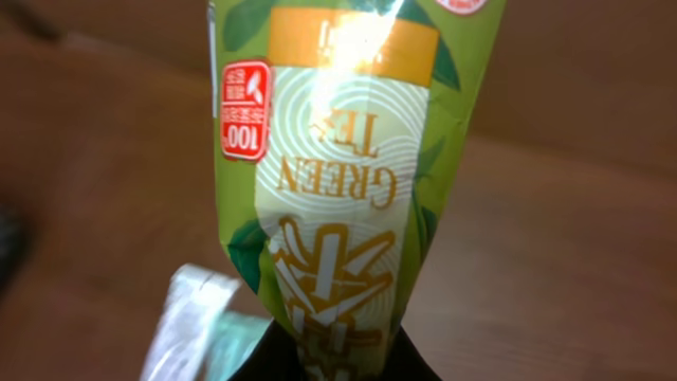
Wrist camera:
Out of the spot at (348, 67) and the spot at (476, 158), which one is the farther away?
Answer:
the spot at (476, 158)
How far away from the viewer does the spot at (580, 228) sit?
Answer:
roughly 43.2 cm
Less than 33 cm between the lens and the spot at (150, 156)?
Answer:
no
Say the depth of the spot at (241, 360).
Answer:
roughly 38.5 cm
